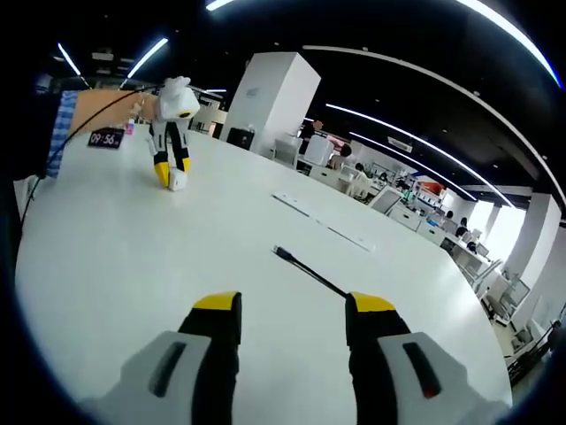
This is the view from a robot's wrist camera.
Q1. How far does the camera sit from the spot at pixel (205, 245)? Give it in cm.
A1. 21.6 centimetres

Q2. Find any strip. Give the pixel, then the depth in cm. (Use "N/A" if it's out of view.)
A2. (323, 221), 45.7 centimetres

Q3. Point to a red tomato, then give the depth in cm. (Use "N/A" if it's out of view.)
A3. N/A

